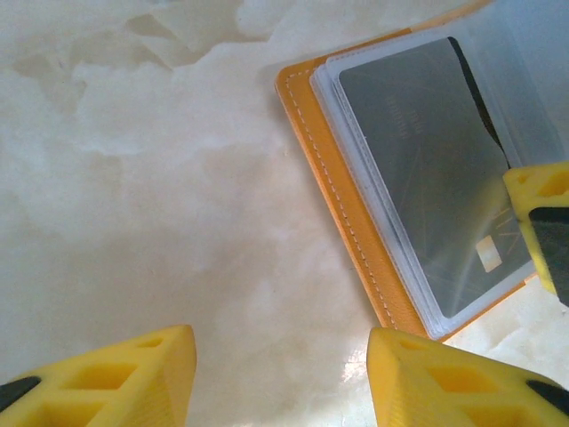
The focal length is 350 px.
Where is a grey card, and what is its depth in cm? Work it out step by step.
Pixel: (415, 101)
Edges: (394, 54), (493, 286)
Apparent size = √((493 - 394)² + (286 - 54)²) = 252 px
Actual size ≈ 8.5 cm
Depth = focal length · actual size / apparent size = 350 · 8.5 / 252 = 11.8 cm
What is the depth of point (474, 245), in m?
0.118
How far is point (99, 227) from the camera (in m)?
0.108
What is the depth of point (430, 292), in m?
0.115
